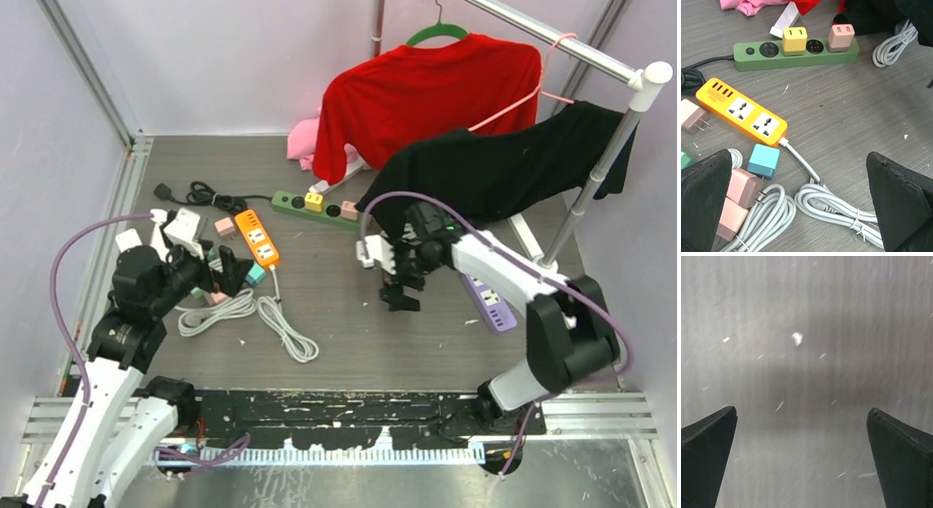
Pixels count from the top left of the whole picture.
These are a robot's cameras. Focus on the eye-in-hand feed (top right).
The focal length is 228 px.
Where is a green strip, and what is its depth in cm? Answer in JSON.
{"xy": [796, 60], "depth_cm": 43.6}
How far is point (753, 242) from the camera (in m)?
0.299
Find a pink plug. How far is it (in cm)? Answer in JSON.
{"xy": [841, 36], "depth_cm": 40.5}
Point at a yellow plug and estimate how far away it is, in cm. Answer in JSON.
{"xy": [795, 40], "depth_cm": 38.9}
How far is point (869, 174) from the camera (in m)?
0.141
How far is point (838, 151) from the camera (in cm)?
39.2
